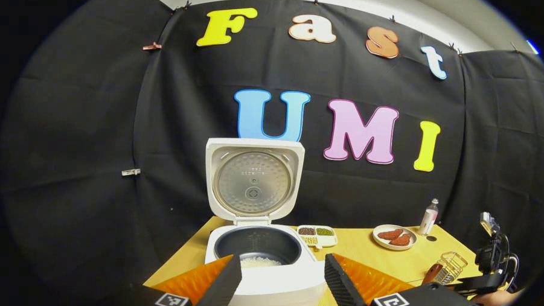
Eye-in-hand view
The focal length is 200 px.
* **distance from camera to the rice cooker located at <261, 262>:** 45.2 cm.
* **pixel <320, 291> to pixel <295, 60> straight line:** 94.4 cm.
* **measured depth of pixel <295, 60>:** 79.5 cm.
